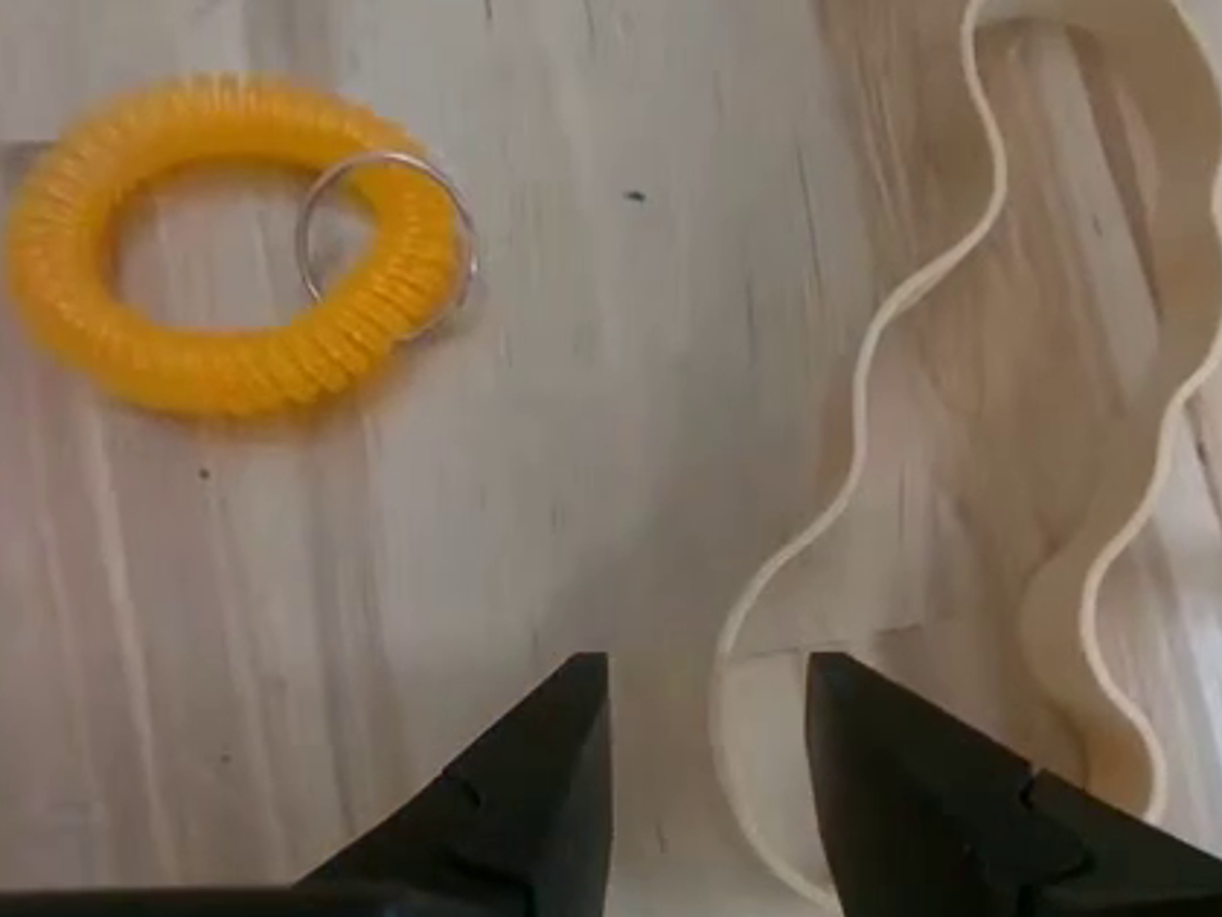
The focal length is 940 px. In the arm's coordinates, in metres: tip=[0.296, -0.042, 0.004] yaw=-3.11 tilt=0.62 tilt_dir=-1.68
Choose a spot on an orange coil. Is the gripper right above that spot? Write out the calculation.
Orange coil: at (213, 117)
Where the gripper would land: (712, 699)
Offset right in the picture ≈ -0.069 m
Offset up in the picture ≈ 0.076 m
Picture right, in the arm's axes = (cos(yaw), sin(yaw)) = (cos(-3.11), sin(-3.11)) = (-1.000, -0.032)
Picture up, in the arm's axes = (-sin(yaw), cos(yaw)) = (0.032, -1.000)
Move = offset right × picture right + offset up × picture up = -0.069 × (-1.000, -0.032) + 0.076 × (0.032, -1.000) = (0.071, -0.074) m
Goal = tip + move = (0.296, -0.042) + (0.071, -0.074) = (0.367, -0.116) m
Distance to move = √(0.071² + (-0.074)²) = 0.103 m
Lined up (within 0.02 m)? 0.103 ≥ 0.02, so no
